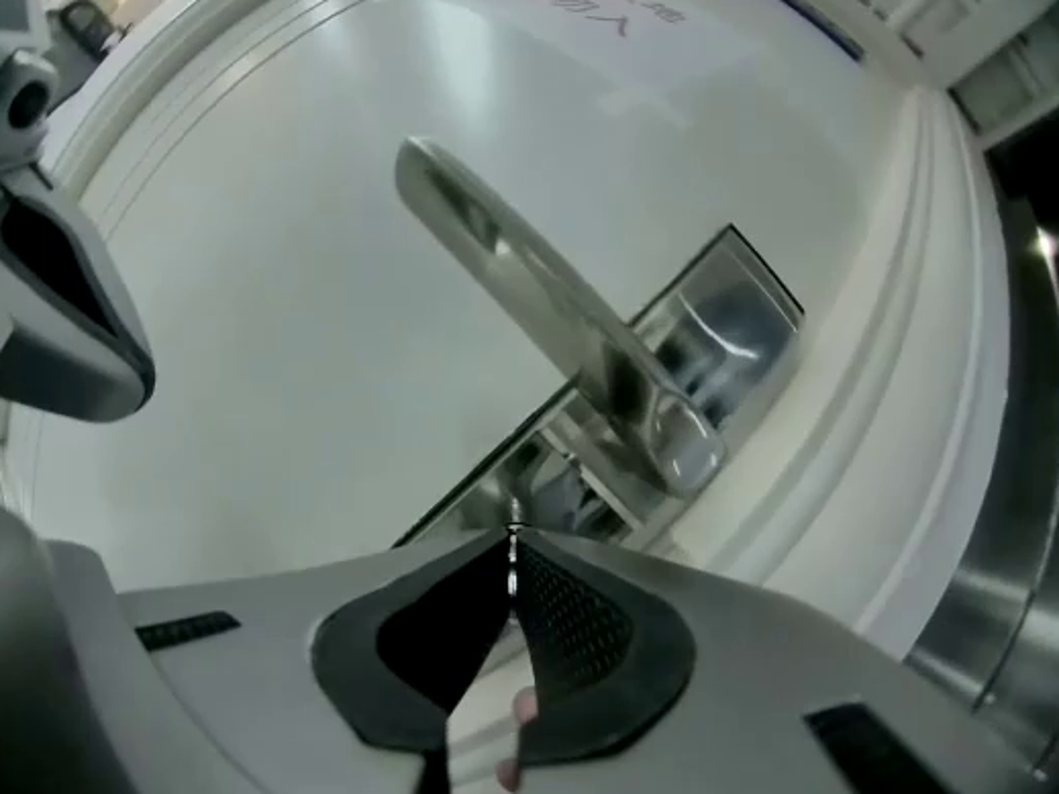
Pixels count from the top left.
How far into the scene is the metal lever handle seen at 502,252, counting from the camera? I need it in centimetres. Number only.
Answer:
7.5
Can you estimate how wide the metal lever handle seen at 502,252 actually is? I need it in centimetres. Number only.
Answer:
2.0
